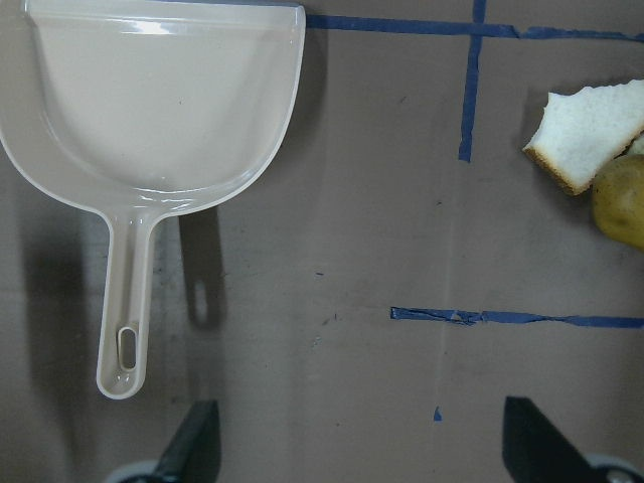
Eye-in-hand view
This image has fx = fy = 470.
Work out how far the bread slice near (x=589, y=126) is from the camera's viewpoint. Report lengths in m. 0.37 metres
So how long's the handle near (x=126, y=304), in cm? 13 centimetres
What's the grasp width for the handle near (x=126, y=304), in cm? 3 centimetres
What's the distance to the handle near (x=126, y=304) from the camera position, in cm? 33 centimetres
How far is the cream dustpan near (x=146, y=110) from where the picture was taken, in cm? 38 centimetres
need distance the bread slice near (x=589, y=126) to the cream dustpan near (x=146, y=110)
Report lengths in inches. 14 inches
